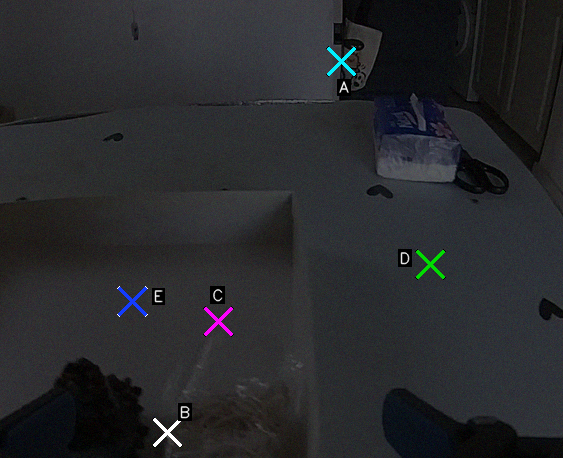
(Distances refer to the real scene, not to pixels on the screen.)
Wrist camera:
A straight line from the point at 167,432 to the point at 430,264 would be 25.6 centimetres long.
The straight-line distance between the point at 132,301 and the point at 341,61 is 129.5 centimetres.
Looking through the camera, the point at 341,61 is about 145.8 centimetres away.
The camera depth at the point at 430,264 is 38.8 centimetres.
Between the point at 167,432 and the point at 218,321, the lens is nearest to the point at 167,432.
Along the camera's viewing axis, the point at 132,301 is 34.7 centimetres out.
